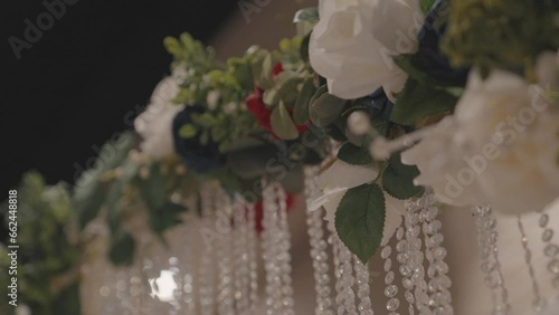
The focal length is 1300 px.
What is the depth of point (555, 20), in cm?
76.5
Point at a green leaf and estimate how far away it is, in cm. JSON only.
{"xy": [361, 220], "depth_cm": 94.5}
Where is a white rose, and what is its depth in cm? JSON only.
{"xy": [348, 181], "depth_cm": 94.0}
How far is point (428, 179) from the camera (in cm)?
80.4
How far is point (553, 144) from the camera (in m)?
0.75
